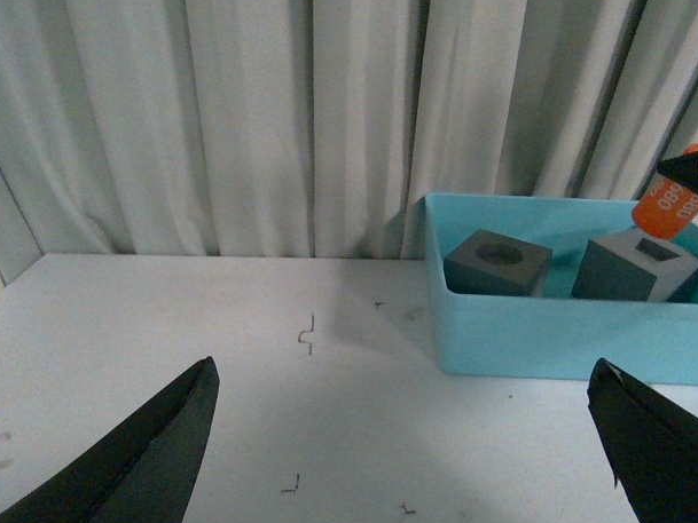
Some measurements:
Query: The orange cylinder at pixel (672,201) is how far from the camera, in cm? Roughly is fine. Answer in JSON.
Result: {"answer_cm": 40}
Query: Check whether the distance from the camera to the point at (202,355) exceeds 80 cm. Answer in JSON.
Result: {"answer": false}
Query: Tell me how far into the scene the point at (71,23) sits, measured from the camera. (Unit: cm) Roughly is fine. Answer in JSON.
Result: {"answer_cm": 48}
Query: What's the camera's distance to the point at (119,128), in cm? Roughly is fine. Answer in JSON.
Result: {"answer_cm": 54}
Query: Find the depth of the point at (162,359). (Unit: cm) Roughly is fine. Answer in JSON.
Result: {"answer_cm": 48}
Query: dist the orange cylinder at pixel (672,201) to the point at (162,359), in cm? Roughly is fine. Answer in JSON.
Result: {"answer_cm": 52}
